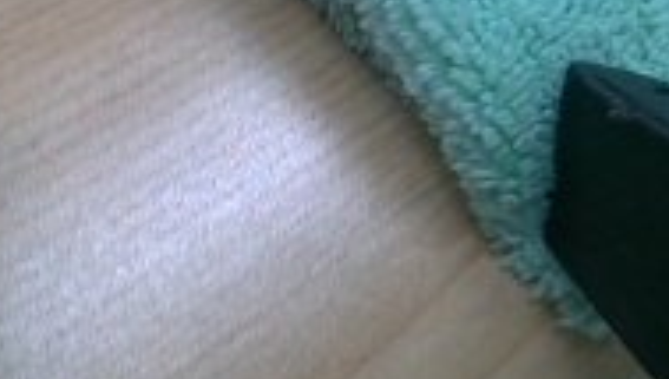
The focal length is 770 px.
### In this photo, does the point at (171, 366) lie less than 20cm from the point the shot was taken from?
yes

### Find the distance between the point at (217, 203) and the camera.
10cm

### Would you say the point at (299, 76) lies more than 20cm from where the camera is?
no

### distance from camera to the point at (189, 232)?
10cm

### I'd like the distance from the camera to the point at (246, 125).
11cm

### what depth is the point at (58, 51) at
11cm

### i need the depth for the point at (603, 33)
10cm

